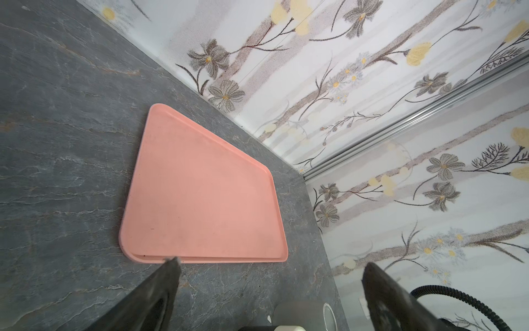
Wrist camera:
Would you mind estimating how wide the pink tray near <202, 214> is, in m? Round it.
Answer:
0.27 meters
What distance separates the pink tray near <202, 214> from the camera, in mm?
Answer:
332 millimeters
